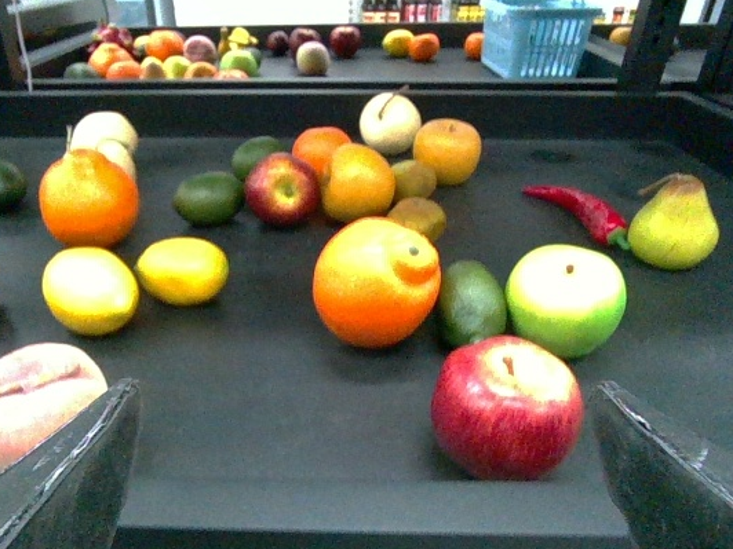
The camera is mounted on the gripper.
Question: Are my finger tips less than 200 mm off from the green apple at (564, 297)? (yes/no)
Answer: No.

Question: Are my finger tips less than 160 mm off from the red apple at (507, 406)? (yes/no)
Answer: No.

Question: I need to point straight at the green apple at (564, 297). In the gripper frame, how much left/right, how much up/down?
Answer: Right: 168 mm; down: 137 mm.

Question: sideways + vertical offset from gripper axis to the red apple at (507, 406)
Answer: Right: 91 mm; down: 129 mm.

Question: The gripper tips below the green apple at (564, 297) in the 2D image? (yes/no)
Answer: Yes.

